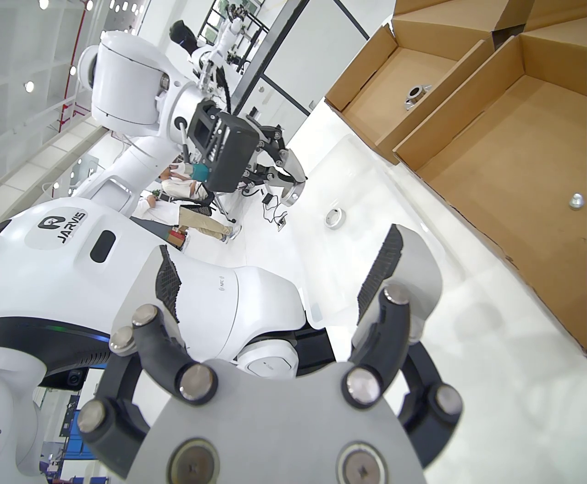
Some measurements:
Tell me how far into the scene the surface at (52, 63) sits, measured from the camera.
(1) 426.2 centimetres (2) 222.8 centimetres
1
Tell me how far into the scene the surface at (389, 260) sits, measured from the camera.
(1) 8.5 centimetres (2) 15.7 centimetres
1
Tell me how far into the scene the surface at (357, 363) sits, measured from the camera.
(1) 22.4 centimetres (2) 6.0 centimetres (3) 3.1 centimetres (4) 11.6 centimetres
2
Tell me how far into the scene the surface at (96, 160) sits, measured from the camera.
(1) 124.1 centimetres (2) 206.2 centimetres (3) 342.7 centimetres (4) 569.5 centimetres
4
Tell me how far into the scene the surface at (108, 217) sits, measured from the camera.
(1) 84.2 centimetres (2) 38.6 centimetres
2
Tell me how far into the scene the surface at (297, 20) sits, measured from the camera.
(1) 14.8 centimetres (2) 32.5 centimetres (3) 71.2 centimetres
3
